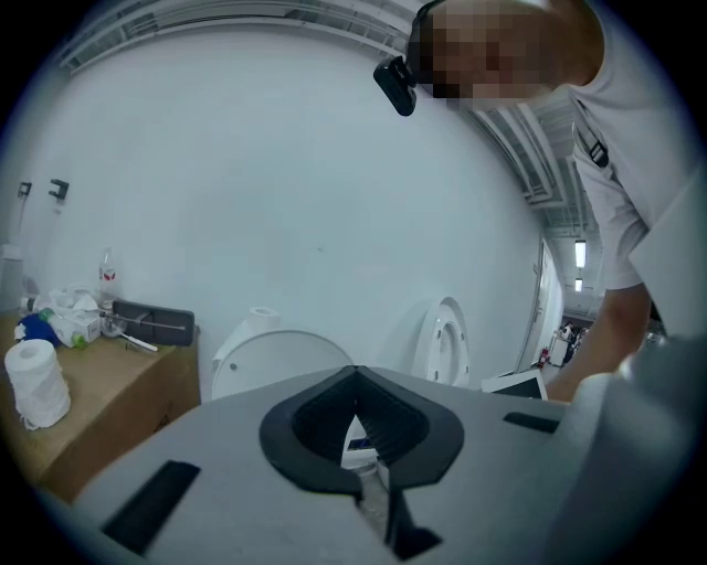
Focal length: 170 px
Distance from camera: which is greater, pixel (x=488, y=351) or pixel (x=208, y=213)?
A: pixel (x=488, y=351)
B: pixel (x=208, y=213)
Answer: A
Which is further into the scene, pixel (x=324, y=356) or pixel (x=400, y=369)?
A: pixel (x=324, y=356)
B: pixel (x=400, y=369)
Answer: B
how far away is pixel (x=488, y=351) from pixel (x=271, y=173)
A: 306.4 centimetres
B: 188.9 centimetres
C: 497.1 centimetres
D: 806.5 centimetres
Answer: B
